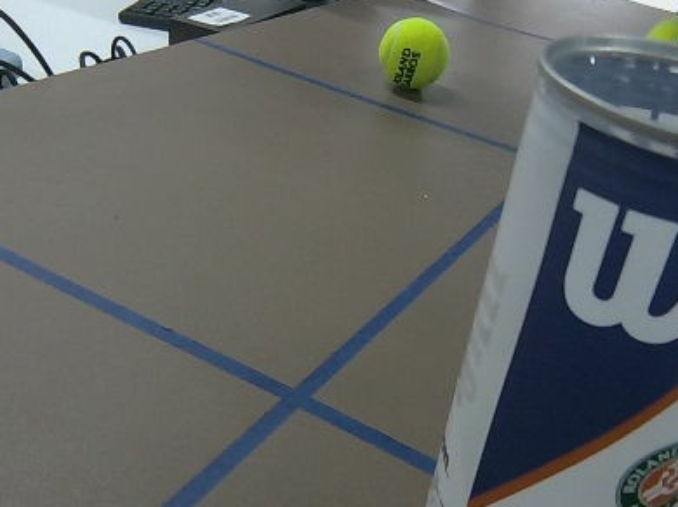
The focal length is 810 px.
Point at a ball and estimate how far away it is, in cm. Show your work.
Position in the image: (412, 46)
Edge pixels: (414, 18), (414, 89)
Size in pixels = 89 - 18 = 71 px
Actual size ~ 6.8 cm
Depth = focal length * actual size / size in pixels = 810 * 6.8 / 71 = 77.6 cm
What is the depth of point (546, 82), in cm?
18.6
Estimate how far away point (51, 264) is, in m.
0.457
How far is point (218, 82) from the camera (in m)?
0.740
